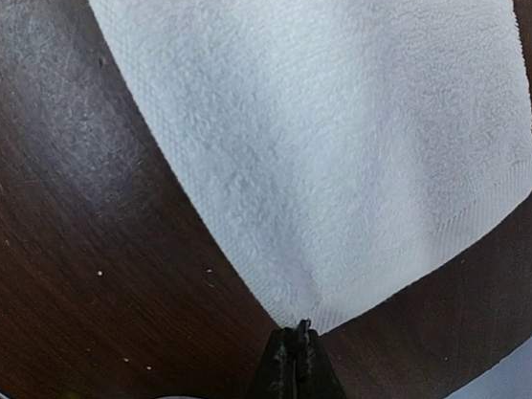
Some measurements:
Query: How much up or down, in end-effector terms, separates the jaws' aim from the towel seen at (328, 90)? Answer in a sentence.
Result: Relative to where the jaws point in the wrist view, the towel is 7.1 cm up.
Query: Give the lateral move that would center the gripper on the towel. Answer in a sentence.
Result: In the left-right direction, the towel is displaced from the claw by 1.0 cm right.
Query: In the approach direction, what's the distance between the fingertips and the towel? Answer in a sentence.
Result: The axial distance from the jaws to the towel is 3.2 cm.
